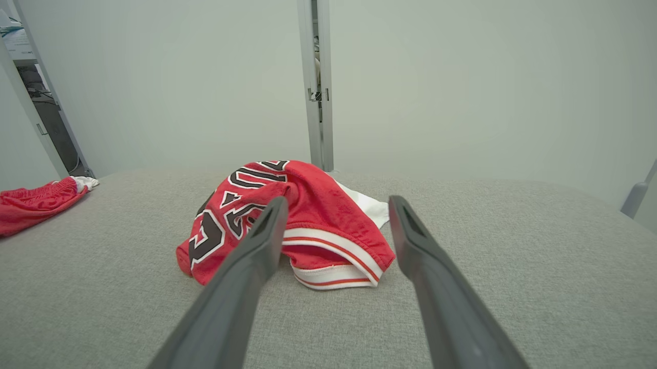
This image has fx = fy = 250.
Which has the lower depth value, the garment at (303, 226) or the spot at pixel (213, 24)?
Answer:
The garment at (303, 226).
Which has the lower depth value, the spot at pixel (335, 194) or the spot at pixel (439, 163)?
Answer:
The spot at pixel (335, 194).
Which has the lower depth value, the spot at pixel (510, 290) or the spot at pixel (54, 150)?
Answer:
The spot at pixel (510, 290).
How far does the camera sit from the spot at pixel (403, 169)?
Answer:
82.0cm.
